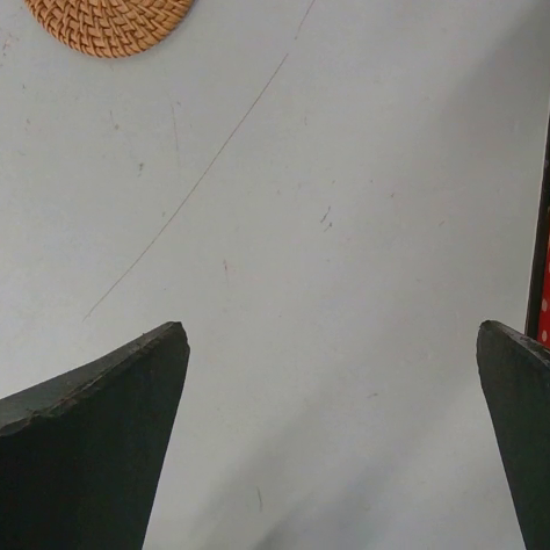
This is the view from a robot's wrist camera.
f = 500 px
tool tip to the tan coaster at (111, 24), distance please
No need to be exact. 0.22 m
